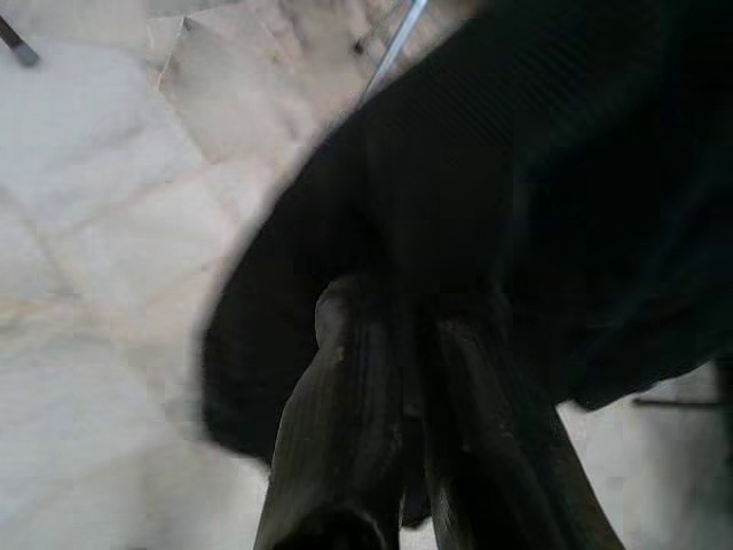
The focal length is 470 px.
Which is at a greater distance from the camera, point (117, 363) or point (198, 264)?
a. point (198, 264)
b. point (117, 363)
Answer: a
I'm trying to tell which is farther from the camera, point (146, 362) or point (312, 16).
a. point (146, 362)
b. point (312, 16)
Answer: b
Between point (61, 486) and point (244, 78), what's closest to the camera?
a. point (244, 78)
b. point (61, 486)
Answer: b
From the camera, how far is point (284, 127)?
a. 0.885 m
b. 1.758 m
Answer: a
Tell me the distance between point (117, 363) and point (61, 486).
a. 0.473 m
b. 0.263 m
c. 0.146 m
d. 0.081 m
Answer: c
